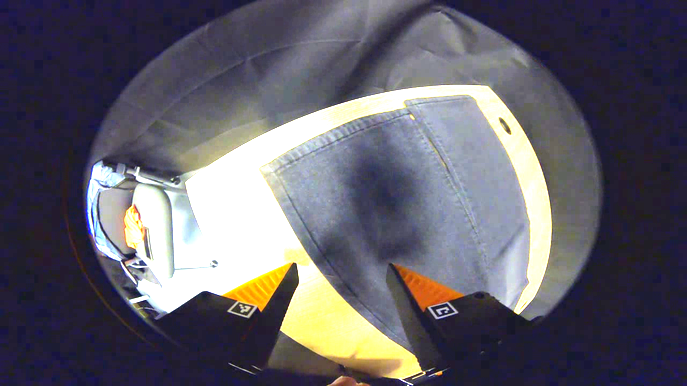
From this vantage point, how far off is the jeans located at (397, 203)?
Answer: 192 mm
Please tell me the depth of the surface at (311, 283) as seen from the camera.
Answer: 176 mm
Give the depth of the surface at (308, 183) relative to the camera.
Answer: 182 mm
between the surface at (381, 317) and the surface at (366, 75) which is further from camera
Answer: The surface at (366, 75)
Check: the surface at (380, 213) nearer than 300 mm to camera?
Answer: Yes
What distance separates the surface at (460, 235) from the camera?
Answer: 200 mm
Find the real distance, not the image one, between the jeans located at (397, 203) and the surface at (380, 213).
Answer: 25 mm
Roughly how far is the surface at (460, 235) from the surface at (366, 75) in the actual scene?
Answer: 725 mm
